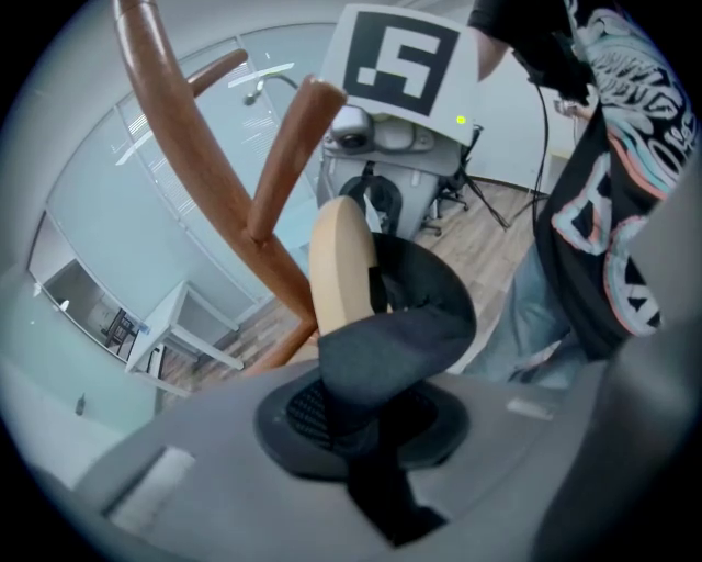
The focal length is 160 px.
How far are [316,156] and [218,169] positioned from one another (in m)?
1.694

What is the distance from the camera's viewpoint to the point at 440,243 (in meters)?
1.506

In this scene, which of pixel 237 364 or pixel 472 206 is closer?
pixel 237 364

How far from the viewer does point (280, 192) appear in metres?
0.080

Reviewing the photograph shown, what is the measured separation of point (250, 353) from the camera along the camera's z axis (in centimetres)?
135.3

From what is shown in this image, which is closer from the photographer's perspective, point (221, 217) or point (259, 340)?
point (221, 217)

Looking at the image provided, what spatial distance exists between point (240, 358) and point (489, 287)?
7.440 ft

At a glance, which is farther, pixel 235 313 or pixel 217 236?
pixel 235 313

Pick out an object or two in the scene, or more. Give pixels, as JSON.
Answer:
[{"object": "dark garment", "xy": [406, 319]}]

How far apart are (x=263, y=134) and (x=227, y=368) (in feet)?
7.215

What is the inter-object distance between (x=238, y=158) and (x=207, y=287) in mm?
1205

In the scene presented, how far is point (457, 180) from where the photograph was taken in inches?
60.59

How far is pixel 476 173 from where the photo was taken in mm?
2075

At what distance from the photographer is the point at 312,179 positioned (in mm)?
1438

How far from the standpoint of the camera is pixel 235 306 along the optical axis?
5.126 ft

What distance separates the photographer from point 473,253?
1.286 metres

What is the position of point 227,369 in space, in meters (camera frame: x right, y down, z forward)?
(-1.253, 0.919, 1.303)

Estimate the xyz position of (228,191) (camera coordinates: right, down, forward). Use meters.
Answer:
(-0.080, -0.056, 0.085)
